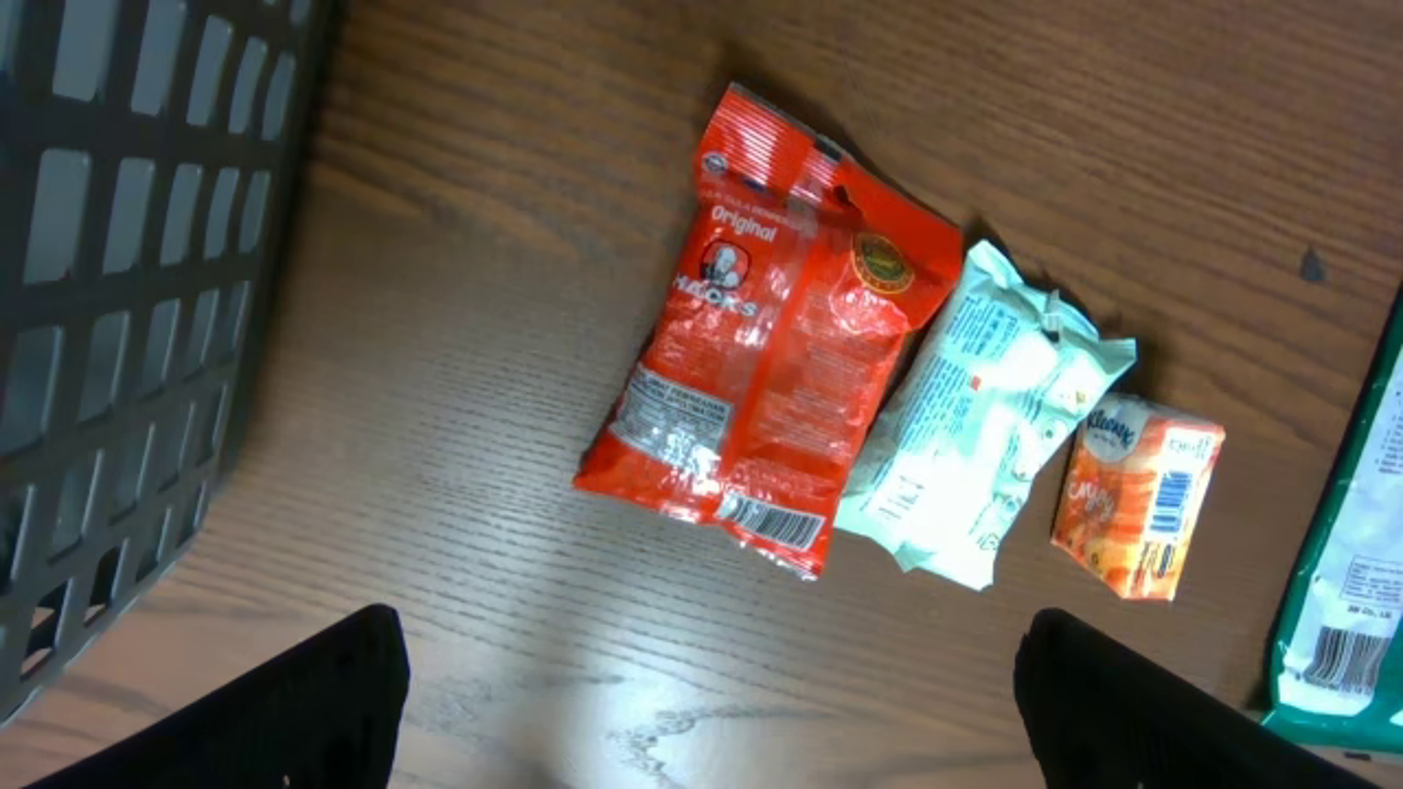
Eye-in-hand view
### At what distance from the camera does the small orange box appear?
~27.5 centimetres

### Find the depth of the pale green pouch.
~28.6 centimetres

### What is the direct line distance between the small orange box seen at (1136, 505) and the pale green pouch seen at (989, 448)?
~5.9 centimetres

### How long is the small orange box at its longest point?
~7.3 centimetres

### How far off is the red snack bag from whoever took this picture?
~26.4 centimetres

